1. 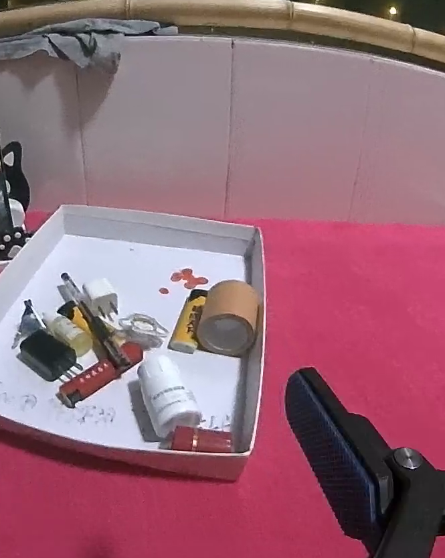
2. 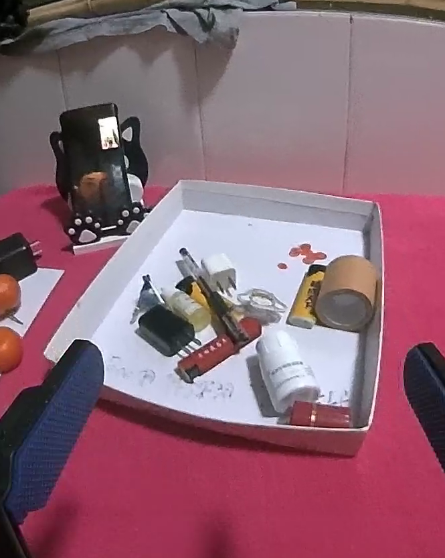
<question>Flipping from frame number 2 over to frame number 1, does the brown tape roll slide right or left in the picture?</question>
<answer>left</answer>
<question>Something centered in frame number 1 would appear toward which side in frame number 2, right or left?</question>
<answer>right</answer>
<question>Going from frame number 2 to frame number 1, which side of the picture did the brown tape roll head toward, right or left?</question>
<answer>left</answer>
